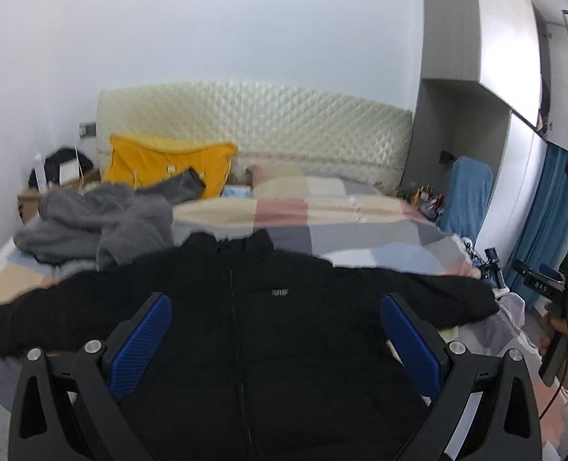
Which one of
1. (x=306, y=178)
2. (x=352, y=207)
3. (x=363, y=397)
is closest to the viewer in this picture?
(x=363, y=397)

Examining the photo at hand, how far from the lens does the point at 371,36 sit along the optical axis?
3.226 ft

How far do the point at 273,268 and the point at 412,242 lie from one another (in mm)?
544

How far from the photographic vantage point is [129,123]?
0.971m

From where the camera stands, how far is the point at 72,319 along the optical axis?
0.307 m

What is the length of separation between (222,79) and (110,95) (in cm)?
60.6

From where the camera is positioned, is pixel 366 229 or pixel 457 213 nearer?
pixel 366 229

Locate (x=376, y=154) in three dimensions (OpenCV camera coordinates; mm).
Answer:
(503, -405, 1224)

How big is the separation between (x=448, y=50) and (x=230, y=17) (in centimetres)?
111.6

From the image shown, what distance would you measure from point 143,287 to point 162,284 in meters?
0.042

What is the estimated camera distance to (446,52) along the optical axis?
0.800 m

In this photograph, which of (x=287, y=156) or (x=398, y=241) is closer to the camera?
(x=398, y=241)

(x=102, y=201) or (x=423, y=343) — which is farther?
(x=102, y=201)

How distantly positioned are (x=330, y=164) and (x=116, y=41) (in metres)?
1.398

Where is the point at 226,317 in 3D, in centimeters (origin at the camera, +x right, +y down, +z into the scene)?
(-10.5, 16.2, 43.0)

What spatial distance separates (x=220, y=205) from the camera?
0.794 metres

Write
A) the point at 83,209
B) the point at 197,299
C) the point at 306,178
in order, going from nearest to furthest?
the point at 197,299
the point at 83,209
the point at 306,178

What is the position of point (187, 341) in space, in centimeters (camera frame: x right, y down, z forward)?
(-15.9, 18.7, 36.1)

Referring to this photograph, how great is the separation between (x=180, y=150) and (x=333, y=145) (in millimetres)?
733

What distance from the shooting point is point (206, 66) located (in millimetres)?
981

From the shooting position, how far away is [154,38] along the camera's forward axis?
85.4cm

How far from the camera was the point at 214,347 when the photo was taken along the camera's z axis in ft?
1.171

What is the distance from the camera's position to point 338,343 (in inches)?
15.61
